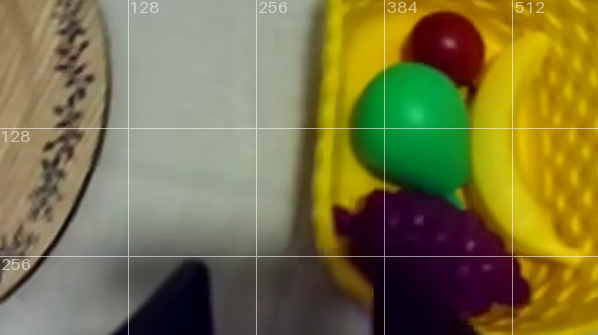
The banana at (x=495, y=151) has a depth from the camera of 32.2 cm.
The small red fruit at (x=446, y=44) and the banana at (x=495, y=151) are 6.7 cm apart.
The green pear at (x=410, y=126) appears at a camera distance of 30.4 cm.
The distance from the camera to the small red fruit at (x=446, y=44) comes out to 33.0 cm.
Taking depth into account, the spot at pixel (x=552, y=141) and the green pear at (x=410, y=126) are 11.2 cm apart.
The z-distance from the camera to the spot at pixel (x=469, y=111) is 34.3 cm.
